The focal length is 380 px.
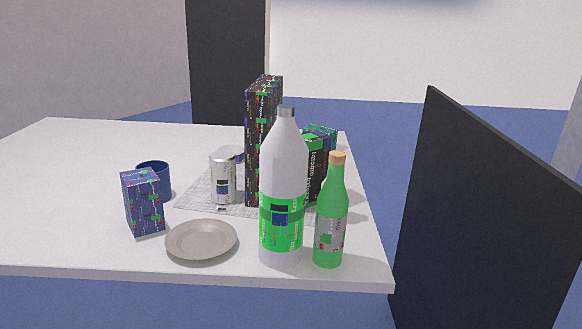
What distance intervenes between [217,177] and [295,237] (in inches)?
11.33

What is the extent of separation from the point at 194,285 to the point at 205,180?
1017 millimetres

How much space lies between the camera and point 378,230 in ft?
7.91

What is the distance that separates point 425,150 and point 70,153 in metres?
1.22

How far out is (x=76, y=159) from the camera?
1153 mm

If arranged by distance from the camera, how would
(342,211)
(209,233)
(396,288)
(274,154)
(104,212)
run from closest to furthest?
1. (274,154)
2. (342,211)
3. (209,233)
4. (104,212)
5. (396,288)

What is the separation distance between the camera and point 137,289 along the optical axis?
1.85m

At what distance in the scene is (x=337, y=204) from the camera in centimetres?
68.9

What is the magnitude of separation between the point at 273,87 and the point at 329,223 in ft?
1.14

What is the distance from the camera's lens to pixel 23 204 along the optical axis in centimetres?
91.0

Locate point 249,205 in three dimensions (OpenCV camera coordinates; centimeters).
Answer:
(-10.2, 10.0, 94.0)

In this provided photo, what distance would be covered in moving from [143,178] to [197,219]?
0.487 feet

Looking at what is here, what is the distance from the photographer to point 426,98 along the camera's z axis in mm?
1444

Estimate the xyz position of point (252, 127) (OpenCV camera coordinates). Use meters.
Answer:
(-0.086, -0.083, 0.857)

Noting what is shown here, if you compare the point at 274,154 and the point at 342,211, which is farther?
the point at 342,211

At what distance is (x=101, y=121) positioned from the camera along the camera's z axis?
4.896ft

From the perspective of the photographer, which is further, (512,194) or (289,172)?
(512,194)

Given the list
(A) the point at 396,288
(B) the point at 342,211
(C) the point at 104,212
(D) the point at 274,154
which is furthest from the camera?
(A) the point at 396,288

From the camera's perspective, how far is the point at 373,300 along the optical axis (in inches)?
72.78

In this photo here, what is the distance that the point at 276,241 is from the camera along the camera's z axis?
71.1 cm

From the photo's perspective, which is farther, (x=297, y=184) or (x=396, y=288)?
(x=396, y=288)

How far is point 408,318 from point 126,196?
123.3 centimetres

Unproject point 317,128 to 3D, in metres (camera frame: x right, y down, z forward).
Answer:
(0.087, -0.120, 1.280)
